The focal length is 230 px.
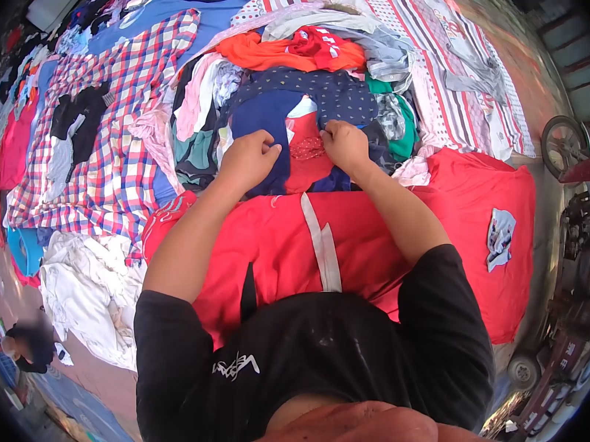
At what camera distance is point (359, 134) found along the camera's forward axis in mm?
416

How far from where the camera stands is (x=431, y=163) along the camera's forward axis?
0.752 m

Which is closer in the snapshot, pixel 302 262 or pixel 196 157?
pixel 302 262

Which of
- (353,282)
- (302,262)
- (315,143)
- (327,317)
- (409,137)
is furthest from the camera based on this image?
(409,137)

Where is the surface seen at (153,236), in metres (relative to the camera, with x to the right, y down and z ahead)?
(-0.258, 0.031, 0.355)

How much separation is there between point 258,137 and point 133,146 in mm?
789

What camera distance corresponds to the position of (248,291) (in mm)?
431

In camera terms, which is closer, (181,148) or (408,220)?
(408,220)

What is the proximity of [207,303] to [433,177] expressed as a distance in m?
0.889

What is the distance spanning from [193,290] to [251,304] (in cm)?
13.8

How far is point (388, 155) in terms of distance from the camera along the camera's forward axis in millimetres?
699

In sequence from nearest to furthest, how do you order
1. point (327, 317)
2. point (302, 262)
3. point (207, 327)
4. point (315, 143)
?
point (327, 317) < point (207, 327) < point (302, 262) < point (315, 143)

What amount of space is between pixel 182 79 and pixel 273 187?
2.010 ft

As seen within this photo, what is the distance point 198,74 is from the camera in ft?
2.193

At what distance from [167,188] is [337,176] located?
662 millimetres

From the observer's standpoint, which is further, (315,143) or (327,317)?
(315,143)

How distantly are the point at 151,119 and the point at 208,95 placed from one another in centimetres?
29.0

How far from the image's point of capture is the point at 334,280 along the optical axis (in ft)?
1.547

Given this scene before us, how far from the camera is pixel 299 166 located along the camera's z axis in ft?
1.990

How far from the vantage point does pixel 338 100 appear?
568 millimetres

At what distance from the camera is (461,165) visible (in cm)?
86.0

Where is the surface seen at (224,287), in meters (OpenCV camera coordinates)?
(-0.133, 0.126, 0.400)

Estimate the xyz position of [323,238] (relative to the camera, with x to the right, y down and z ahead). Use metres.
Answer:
(0.073, 0.045, 0.577)
